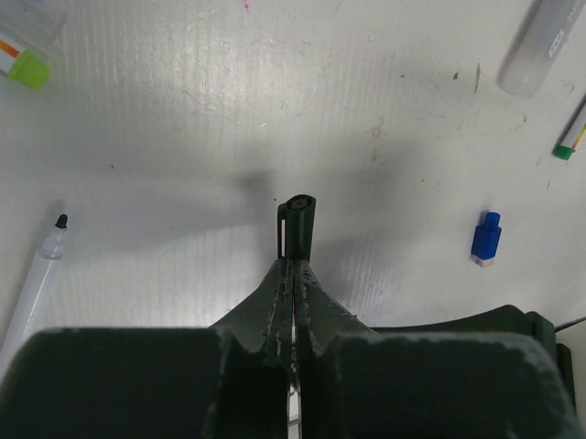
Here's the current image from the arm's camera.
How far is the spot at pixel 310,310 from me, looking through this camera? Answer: 9.0 cm
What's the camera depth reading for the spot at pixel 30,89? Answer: 11.6 cm
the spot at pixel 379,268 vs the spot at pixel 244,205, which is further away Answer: the spot at pixel 379,268
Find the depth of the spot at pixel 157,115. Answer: 13.5 cm
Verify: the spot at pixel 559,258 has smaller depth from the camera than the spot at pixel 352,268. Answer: nope
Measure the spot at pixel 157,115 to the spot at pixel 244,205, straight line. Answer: 5.4 cm
